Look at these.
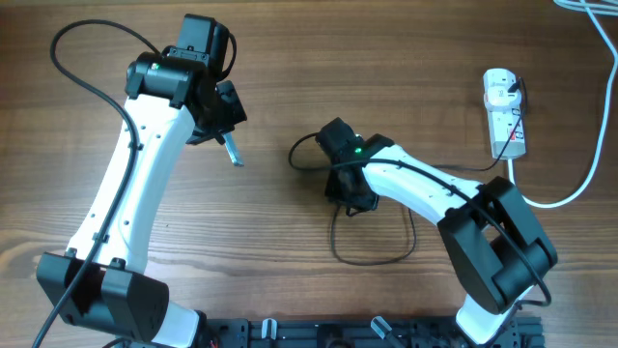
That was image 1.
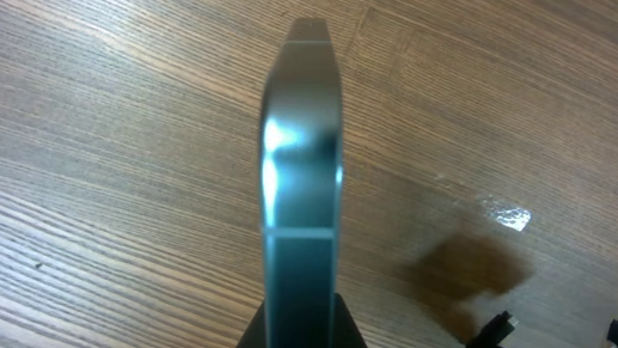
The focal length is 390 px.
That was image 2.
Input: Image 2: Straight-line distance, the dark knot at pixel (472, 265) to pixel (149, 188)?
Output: 26.5 centimetres
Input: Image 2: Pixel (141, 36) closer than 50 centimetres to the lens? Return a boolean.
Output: True
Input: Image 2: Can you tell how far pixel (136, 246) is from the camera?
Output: 29.3 centimetres
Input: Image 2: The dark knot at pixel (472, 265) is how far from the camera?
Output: 32.2 centimetres
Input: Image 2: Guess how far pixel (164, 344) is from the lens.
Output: 31.1 centimetres
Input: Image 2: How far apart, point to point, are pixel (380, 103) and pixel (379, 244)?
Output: 11.1 centimetres
